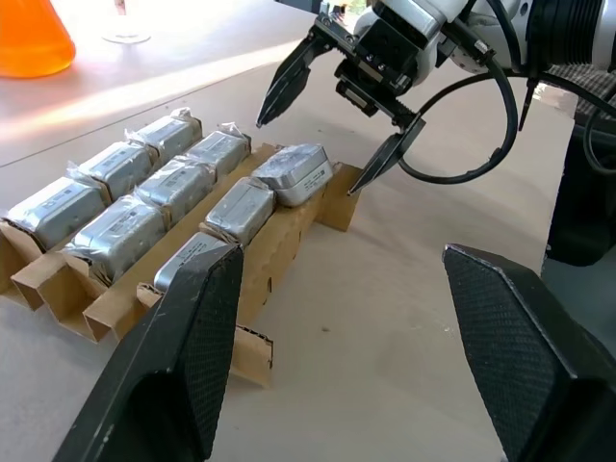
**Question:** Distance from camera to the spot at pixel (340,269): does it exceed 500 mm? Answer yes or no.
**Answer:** no

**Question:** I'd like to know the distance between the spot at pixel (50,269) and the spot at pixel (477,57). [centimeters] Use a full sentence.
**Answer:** Measured in 3D, the distance from the spot at pixel (50,269) to the spot at pixel (477,57) is 27.0 cm.

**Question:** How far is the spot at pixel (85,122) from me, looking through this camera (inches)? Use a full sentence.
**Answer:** The spot at pixel (85,122) sits 13.2 in from the camera.

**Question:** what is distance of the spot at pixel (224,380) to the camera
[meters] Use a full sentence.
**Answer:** The spot at pixel (224,380) sits 0.082 m from the camera.

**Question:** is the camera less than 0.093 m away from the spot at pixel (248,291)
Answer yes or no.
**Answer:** no

